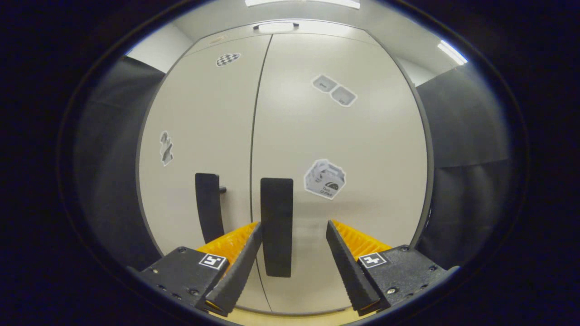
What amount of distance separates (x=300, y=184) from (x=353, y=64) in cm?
21.8

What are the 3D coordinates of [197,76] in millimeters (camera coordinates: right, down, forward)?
(-161, -176, 163)

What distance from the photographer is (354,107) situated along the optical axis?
5.99 inches

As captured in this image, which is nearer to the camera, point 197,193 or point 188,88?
point 197,193

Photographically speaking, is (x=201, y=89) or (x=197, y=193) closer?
(x=197, y=193)

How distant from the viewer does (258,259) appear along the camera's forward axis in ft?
0.473

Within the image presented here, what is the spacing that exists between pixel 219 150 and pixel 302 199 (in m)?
0.115

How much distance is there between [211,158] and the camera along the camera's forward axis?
0.155m

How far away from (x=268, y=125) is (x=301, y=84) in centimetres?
7.6

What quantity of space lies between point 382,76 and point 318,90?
126mm

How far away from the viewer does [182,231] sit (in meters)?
0.152

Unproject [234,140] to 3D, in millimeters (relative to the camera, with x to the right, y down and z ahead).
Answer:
(-64, -34, 155)

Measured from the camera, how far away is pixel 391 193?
0.480 ft

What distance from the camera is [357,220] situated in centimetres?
14.7

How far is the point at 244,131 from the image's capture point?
15.5 cm

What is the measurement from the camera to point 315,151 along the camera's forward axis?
15.1 centimetres

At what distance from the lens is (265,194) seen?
0.124m

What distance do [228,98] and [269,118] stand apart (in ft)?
0.230

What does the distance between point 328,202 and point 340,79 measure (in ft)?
0.591

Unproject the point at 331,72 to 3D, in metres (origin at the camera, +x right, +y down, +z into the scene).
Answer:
(0.055, -0.148, 0.156)
